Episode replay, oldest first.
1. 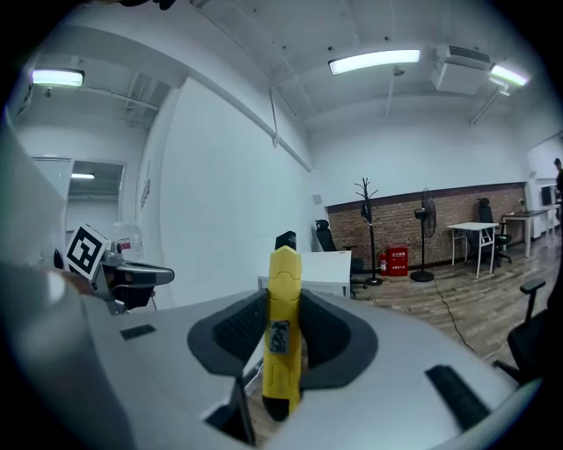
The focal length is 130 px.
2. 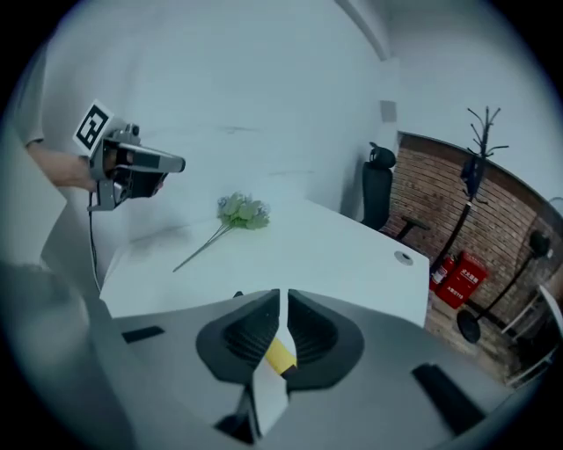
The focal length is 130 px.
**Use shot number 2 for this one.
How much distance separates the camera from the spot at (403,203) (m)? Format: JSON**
{"answer_m": 1.24}

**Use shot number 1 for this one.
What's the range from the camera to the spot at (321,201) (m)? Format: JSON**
{"answer_m": 2.61}

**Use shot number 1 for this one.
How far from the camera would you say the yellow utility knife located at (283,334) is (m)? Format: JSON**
{"answer_m": 0.09}

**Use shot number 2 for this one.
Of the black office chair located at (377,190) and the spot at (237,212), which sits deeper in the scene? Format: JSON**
{"answer": "black office chair located at (377,190)"}

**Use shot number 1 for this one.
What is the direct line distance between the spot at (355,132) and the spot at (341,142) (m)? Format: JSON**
{"answer_m": 0.39}

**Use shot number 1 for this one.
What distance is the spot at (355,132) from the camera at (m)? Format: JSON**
{"answer_m": 2.26}

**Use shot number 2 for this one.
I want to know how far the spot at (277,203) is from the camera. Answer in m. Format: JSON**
{"answer_m": 0.61}

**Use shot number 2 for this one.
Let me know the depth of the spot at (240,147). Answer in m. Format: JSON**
{"answer_m": 0.41}

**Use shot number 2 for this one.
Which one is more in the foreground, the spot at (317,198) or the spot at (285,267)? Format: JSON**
{"answer": "spot at (285,267)"}

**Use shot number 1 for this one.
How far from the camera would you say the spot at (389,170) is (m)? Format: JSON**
{"answer_m": 2.03}

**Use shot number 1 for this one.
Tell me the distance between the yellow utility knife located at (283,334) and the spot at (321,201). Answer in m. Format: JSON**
{"answer_m": 2.69}

